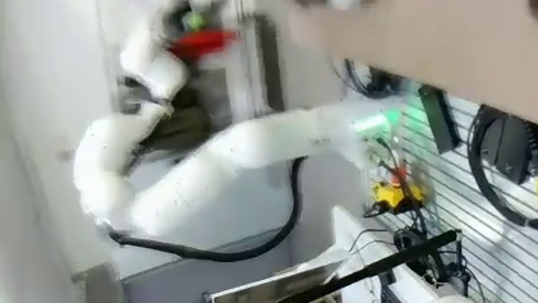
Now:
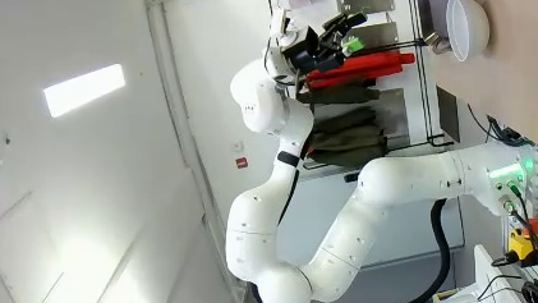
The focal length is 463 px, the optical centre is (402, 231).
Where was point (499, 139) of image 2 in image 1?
[362, 94]
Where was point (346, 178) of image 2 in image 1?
[173, 162]
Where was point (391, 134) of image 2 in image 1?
[215, 115]
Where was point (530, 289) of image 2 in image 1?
[404, 235]
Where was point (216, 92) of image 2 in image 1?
[42, 80]
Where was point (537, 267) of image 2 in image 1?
[409, 213]
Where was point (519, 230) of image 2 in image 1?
[383, 183]
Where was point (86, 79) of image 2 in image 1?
out of view
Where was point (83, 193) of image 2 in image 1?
out of view
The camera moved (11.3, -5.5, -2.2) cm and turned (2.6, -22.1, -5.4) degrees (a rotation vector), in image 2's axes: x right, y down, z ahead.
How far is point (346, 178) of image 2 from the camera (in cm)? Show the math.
In image 1: (173, 162)
Lens distortion: too large to triangulate
Depth by eye ≈ 431.4 cm
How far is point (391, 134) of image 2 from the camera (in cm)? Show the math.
In image 1: (215, 115)
Lens distortion: too large to triangulate
Depth by eye ≈ 422.2 cm
